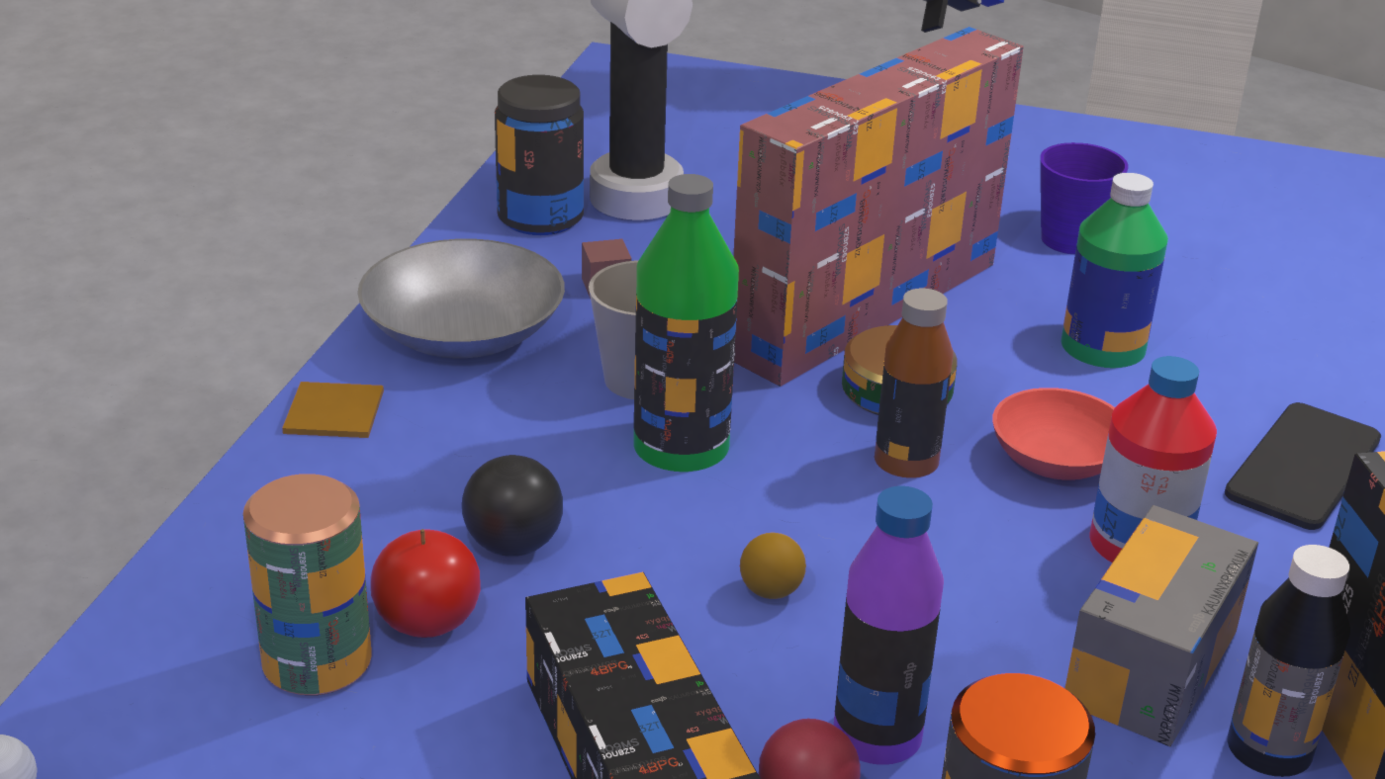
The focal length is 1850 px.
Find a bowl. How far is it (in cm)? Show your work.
Location: (461, 296)
Opposite edges: (359, 302), (563, 294)
Span in the image = sqrt((563 - 359)^2 + (302 - 294)^2) = 204 px
Physical span ≈ 15.8 cm
Depth = focal length * physical span / span in the image = 1850 * 15.8 / 204 = 143.3 cm
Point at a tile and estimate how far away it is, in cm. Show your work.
Location: (333, 409)
Opposite edges: (290, 407), (376, 411)
Span in the image = sqrt((376 - 290)^2 + (411 - 407)^2) = 86 px
Physical span ≈ 6.3 cm
Depth = focal length * physical span / span in the image = 1850 * 6.3 / 86 = 135.5 cm
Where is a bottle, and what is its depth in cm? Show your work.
Location: (915, 388)
Opposite edges: (883, 379), (948, 386)
Span in the image = sqrt((948 - 883)^2 + (386 - 379)^2) = 65 px
Physical span ≈ 4.6 cm
Depth = focal length * physical span / span in the image = 1850 * 4.6 / 65 = 130.9 cm
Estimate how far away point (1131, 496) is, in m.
1.211
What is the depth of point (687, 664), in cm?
104.5
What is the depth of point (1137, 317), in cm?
143.0
